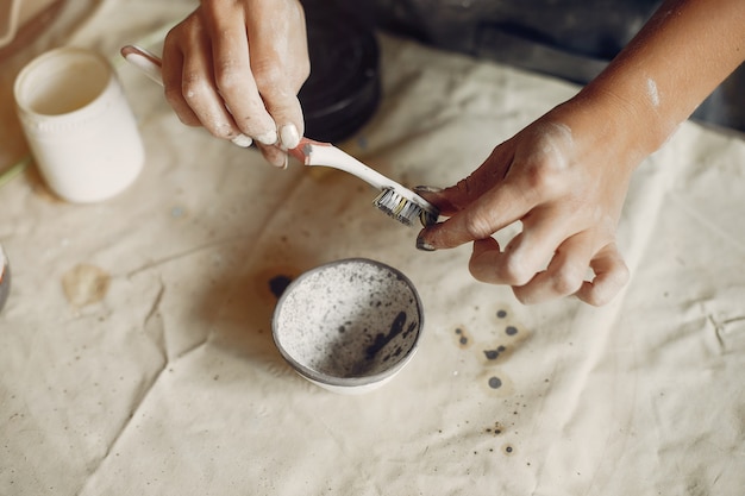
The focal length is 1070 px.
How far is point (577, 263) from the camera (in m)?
0.492
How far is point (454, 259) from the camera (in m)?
0.600
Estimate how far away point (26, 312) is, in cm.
58.5
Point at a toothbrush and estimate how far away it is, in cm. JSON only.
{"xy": [326, 157], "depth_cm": 53.5}
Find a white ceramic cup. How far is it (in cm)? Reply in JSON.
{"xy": [79, 125], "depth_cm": 59.2}
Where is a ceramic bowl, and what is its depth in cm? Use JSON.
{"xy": [349, 325], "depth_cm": 56.8}
